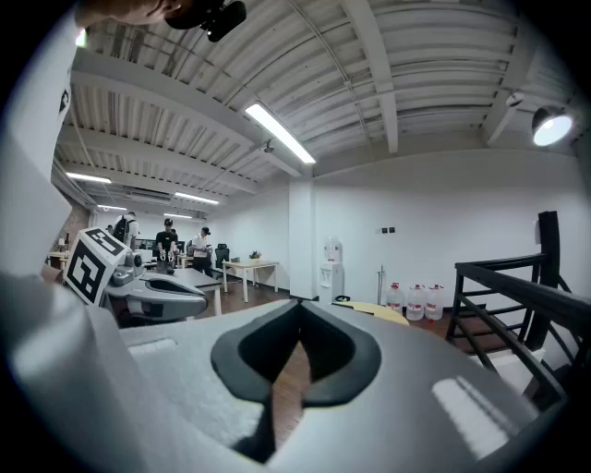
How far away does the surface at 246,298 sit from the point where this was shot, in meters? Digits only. 2.394
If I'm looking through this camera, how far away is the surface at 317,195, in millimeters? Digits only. 2634
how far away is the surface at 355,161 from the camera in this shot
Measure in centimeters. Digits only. 217.4
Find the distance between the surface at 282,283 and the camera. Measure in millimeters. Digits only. 3011
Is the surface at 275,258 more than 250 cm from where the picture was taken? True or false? true
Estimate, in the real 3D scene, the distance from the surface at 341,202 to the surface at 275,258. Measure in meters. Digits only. 1.867
